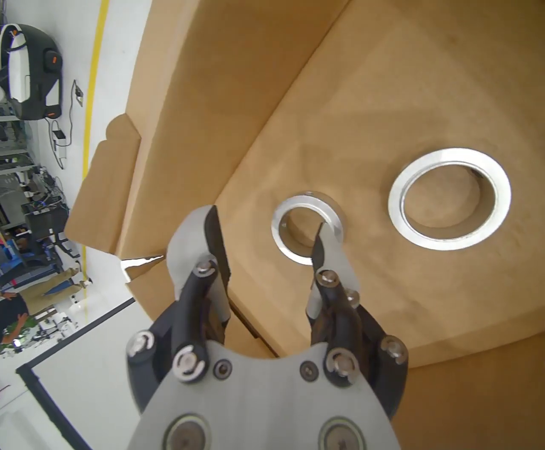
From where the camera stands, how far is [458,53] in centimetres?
7.8

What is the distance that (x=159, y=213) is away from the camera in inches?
6.41

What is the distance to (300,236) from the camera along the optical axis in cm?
15.1

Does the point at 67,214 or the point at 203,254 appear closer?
the point at 203,254

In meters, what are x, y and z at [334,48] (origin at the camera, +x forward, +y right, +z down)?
(0.102, 0.036, -0.094)

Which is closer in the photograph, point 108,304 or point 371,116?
point 371,116

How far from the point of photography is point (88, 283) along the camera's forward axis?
3.184 metres

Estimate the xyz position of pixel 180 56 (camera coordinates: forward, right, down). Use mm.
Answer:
(80, -35, -71)

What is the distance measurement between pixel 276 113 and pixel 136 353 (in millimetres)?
141

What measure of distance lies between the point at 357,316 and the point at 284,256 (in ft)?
0.311

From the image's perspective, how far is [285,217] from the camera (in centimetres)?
14.4

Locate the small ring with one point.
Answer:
[298,200]

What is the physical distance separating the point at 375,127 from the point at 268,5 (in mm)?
74

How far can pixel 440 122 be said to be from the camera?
0.090 metres

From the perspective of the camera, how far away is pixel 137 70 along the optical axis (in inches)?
10.56

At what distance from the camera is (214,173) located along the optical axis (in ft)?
0.504

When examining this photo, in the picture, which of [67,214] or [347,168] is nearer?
[347,168]

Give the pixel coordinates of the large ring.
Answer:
[447, 240]

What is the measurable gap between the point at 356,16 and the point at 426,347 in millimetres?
198
